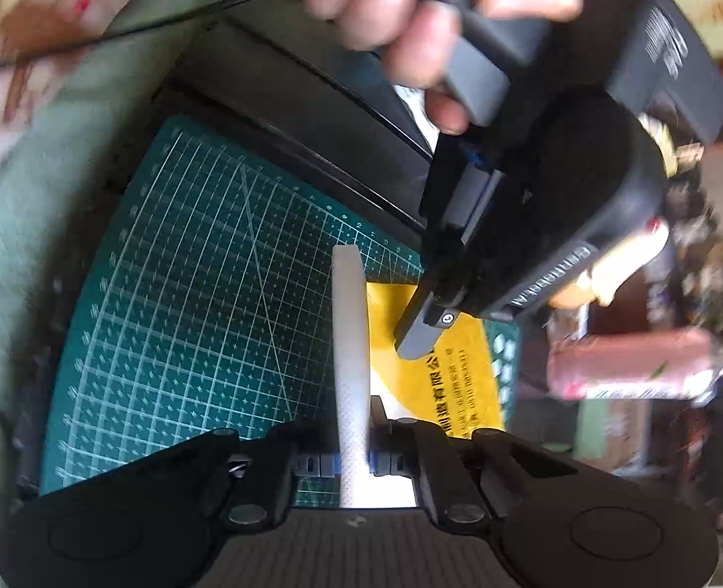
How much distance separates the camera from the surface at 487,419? 199 millimeters
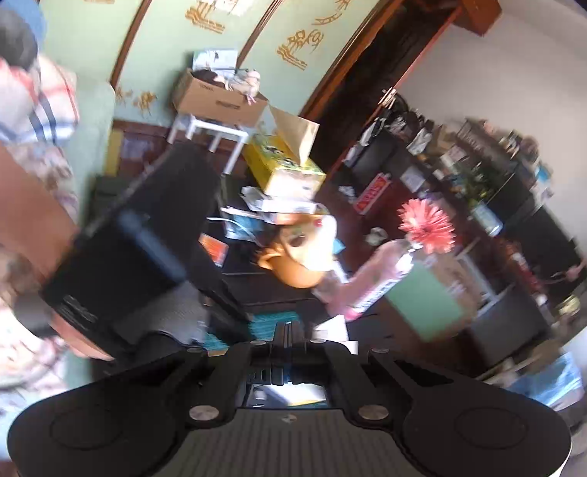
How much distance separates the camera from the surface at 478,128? 1817 millimeters
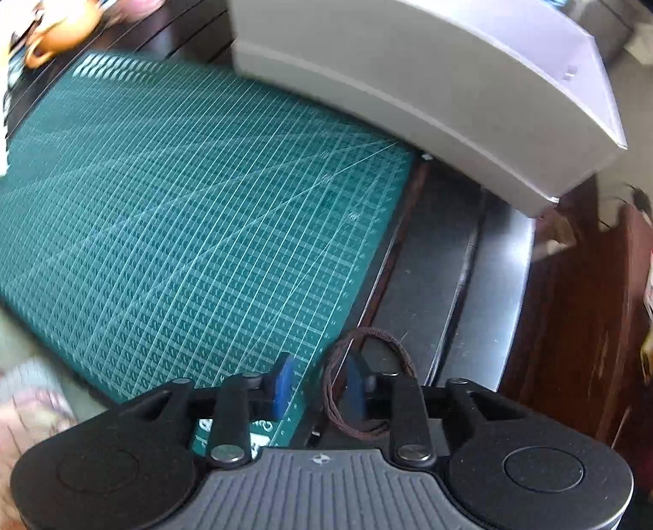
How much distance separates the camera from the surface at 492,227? 244 millimeters
